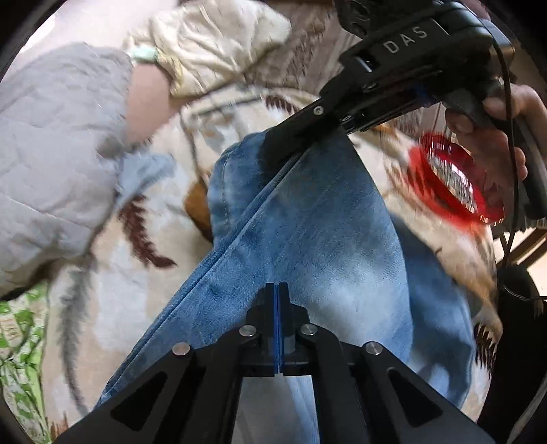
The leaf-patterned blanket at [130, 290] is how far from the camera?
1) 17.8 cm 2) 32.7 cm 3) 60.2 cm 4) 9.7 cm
1) 17.8 cm

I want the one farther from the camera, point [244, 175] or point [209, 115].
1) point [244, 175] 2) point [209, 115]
2) point [209, 115]

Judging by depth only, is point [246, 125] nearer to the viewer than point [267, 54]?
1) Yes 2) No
1) Yes

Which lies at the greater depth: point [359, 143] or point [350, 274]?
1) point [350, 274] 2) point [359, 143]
2) point [359, 143]

